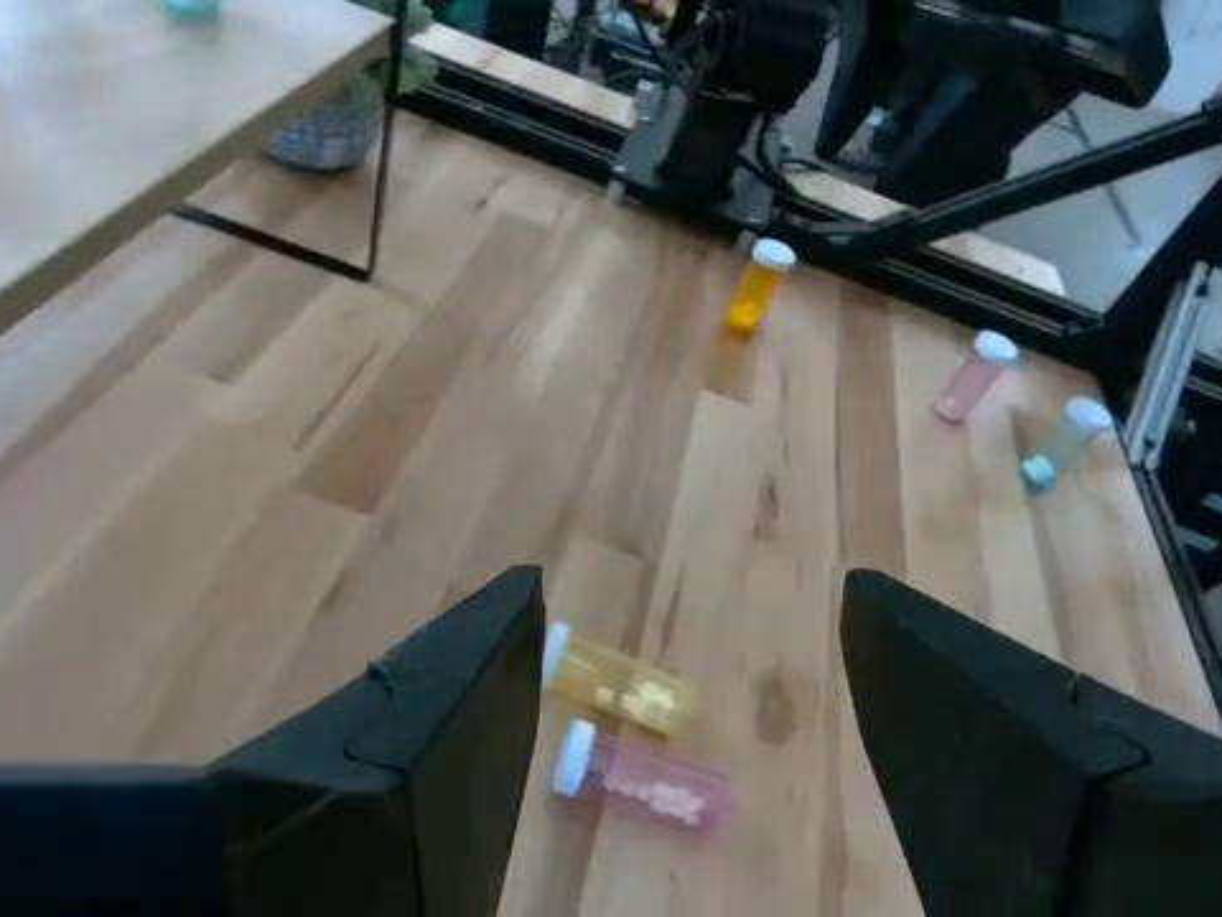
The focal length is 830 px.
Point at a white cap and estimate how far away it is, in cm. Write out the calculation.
Location: (574, 752)
Edges: (562, 795), (583, 722)
Size in the image = √((583 - 562)² + (795 - 722)²) = 76 px
Actual size ≈ 2.7 cm
Depth = focal length × actual size / size in the image = 830 × 2.7 / 76 = 29.5 cm
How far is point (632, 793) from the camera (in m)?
0.318
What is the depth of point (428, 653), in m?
0.078
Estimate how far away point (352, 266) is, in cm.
48.3
